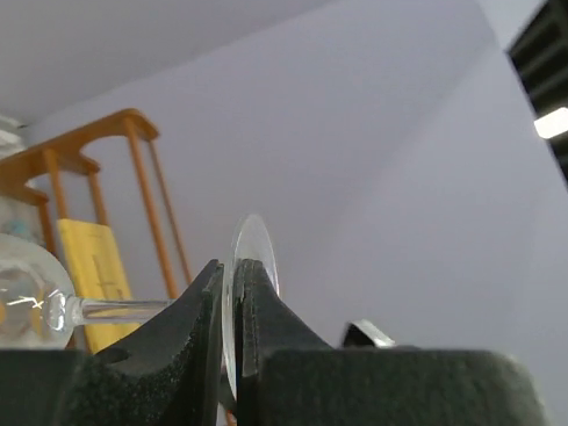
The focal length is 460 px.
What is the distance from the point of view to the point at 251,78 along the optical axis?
2.959 ft

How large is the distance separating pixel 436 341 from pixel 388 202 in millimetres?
257

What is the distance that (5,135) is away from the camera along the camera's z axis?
838mm

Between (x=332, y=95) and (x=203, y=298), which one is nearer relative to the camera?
(x=203, y=298)

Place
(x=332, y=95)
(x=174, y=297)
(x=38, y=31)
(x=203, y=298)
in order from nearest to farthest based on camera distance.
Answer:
(x=203, y=298)
(x=174, y=297)
(x=38, y=31)
(x=332, y=95)

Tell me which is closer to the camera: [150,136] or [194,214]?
[150,136]

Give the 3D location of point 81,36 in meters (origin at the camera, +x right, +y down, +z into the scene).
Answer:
(-0.333, -0.291, 0.726)

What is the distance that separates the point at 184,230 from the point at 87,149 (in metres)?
0.273

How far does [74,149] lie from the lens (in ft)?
2.273

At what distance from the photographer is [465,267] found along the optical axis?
815mm

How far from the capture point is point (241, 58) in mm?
907

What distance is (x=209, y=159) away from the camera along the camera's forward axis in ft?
2.946

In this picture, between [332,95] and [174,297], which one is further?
[332,95]

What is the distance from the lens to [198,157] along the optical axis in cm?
90.1

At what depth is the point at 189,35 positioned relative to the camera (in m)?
0.834

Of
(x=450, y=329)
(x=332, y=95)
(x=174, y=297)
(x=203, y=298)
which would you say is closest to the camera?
(x=203, y=298)

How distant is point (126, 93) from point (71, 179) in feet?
0.784

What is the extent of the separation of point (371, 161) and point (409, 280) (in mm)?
225

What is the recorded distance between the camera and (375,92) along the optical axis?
86.7 centimetres

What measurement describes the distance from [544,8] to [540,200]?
7.628ft

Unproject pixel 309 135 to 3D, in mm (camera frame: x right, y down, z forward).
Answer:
(48, -149, 877)

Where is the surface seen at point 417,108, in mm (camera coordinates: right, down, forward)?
(245, -193, 853)

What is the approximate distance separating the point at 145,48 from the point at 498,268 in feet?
2.445
